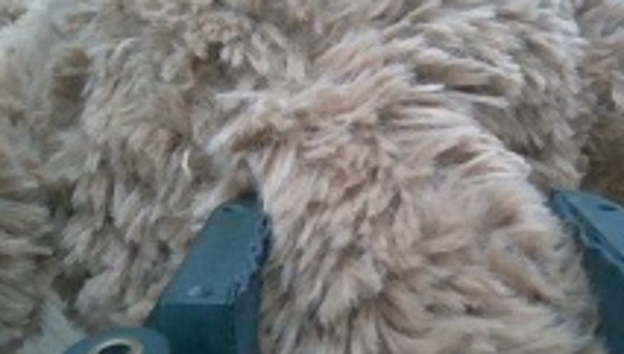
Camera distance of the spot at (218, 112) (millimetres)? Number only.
98
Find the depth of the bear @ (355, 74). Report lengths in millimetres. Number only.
95
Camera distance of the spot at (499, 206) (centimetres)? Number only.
8.6
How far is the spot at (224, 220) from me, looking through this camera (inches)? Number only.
3.5
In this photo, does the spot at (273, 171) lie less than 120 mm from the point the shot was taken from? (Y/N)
Y
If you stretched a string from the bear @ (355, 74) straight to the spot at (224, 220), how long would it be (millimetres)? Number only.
29
